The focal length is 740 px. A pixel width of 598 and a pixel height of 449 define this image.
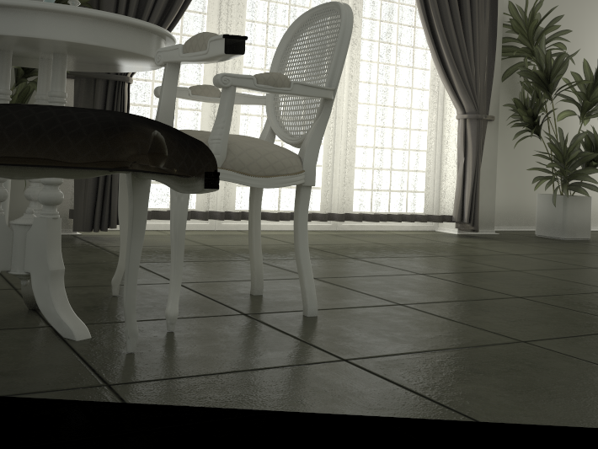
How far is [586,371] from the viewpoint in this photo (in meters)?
1.90

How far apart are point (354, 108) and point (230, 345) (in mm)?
3657

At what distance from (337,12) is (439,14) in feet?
10.3

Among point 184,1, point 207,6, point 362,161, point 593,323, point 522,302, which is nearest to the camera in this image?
point 593,323

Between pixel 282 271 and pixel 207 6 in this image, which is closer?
pixel 282 271

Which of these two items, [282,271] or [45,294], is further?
[282,271]

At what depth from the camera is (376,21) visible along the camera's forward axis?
5.42 m

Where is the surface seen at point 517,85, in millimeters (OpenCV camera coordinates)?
(1989, -1256, 6614)

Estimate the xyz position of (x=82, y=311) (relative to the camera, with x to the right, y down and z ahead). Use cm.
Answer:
(-66, 26, 233)

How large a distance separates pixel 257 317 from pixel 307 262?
0.75 feet

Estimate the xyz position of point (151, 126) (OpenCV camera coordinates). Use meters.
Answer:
(-0.34, -0.22, 1.69)

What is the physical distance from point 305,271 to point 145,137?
81 cm

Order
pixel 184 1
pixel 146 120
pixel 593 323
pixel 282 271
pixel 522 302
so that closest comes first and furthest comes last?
pixel 146 120
pixel 593 323
pixel 522 302
pixel 282 271
pixel 184 1

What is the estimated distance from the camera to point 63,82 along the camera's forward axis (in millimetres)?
2012

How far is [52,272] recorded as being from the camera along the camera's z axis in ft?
6.62

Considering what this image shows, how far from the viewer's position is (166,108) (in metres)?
1.71

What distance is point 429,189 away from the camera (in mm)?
5696

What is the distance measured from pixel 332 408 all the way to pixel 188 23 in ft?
12.1

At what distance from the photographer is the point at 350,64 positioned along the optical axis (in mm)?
5261

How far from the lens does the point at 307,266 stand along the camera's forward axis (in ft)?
7.90

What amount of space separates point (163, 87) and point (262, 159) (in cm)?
58

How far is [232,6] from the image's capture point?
4.85 m

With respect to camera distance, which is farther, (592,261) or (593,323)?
(592,261)
